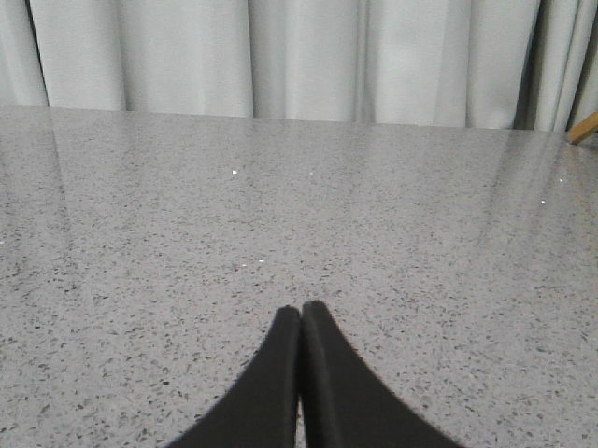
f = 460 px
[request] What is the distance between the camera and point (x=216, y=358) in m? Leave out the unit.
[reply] 0.211
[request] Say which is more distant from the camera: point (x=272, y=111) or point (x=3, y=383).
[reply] point (x=272, y=111)
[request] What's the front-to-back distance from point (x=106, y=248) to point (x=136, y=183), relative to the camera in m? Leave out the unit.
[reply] 0.092
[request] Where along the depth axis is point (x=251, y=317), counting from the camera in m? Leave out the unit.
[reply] 0.238
